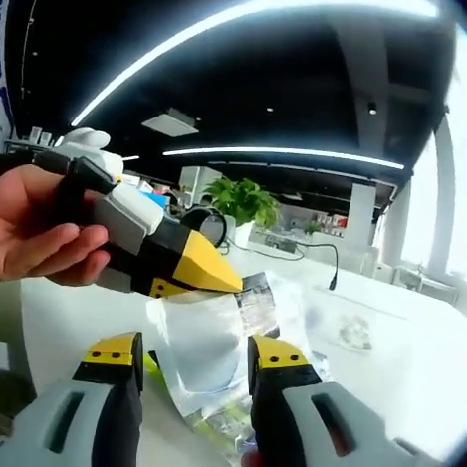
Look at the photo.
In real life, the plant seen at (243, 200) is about 32.2 cm long.
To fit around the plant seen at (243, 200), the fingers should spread 17.8 cm.
